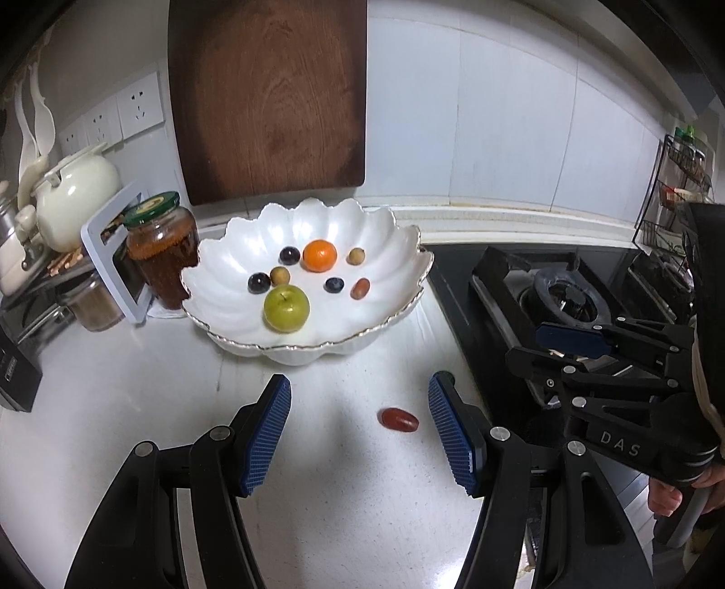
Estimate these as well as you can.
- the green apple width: 1.8 in.
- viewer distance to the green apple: 10.4 in.
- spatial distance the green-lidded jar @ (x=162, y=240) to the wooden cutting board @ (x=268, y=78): 9.3 in.
